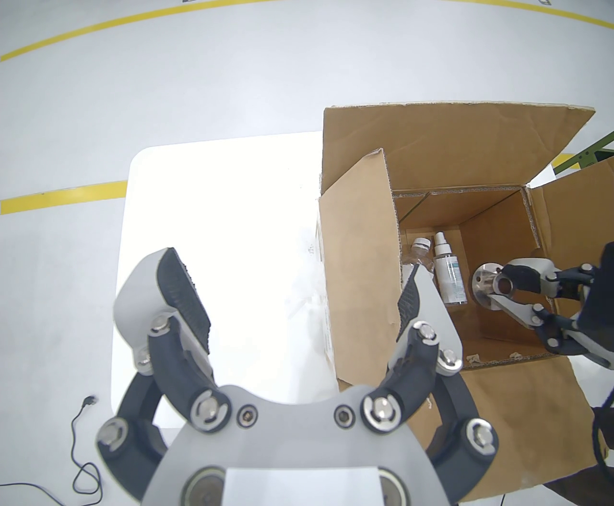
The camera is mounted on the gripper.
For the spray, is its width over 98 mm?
no
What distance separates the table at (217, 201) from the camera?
489 mm
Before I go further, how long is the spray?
135 mm
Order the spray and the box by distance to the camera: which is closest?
the box
